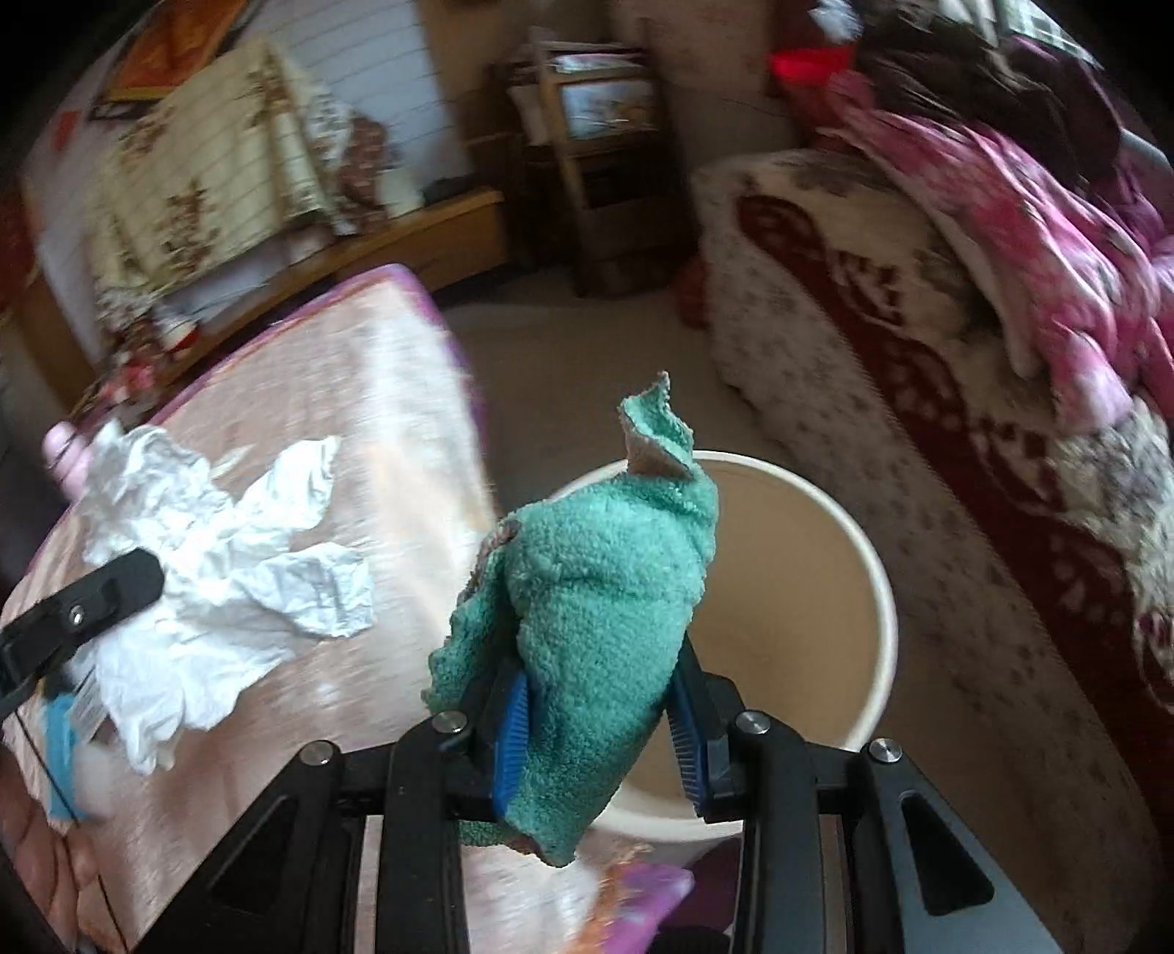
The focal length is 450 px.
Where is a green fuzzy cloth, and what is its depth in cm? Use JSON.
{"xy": [608, 587], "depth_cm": 9.6}
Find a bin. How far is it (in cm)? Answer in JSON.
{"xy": [799, 587], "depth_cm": 33.5}
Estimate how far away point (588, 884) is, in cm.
19.5
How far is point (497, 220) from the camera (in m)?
1.140
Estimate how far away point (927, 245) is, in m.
0.321
